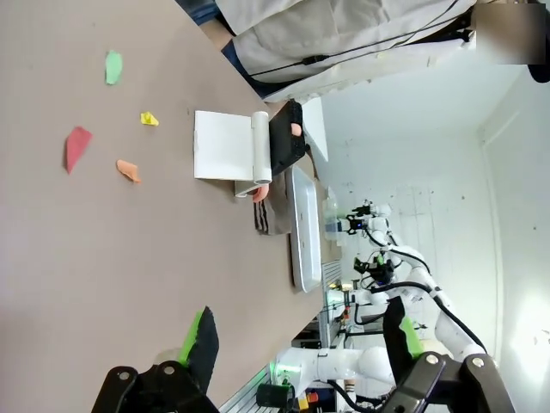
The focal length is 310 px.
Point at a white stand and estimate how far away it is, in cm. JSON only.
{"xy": [232, 142], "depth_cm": 43.4}
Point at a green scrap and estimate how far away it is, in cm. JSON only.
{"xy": [113, 60], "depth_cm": 26.2}
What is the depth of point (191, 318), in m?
0.37
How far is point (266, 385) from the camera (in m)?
0.88
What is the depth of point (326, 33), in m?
0.60
